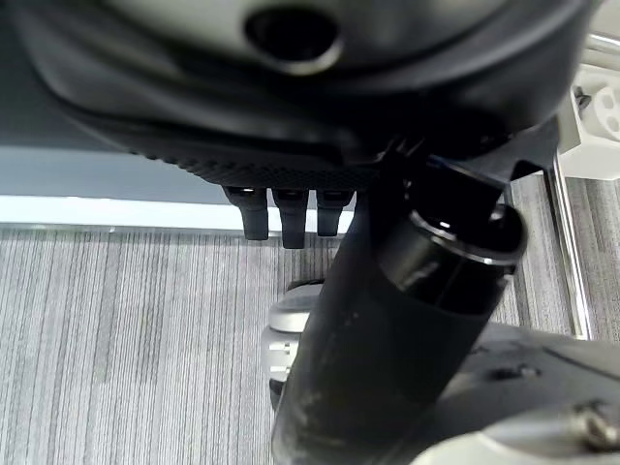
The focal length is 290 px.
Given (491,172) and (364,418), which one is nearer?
(491,172)

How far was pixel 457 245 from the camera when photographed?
0.062 metres

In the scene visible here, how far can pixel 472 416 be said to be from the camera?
0.088 metres

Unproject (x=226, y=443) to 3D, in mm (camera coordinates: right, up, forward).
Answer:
(-180, -371, 544)

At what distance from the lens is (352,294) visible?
0.077 meters

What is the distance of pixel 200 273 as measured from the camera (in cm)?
58.3

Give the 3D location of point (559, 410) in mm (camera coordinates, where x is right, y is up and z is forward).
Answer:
(67, -47, 82)

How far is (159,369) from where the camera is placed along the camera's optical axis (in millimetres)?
546

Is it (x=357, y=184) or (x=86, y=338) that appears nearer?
(x=357, y=184)

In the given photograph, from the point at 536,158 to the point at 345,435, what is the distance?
9.7 centimetres

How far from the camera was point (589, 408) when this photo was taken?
3.16 inches

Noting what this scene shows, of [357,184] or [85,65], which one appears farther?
[357,184]

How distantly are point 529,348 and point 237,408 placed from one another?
572 mm

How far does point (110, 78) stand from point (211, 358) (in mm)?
596

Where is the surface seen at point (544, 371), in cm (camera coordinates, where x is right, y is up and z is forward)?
(7.5, -4.4, 9.9)

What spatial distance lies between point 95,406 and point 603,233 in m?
1.204

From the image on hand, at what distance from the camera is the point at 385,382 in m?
0.081

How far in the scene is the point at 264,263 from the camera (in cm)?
60.6

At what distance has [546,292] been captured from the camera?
634 mm

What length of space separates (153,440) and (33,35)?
67.3cm

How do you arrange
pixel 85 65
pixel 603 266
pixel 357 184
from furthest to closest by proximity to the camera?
pixel 603 266
pixel 357 184
pixel 85 65

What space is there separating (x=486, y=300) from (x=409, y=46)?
0.054 meters

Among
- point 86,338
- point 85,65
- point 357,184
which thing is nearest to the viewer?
point 85,65
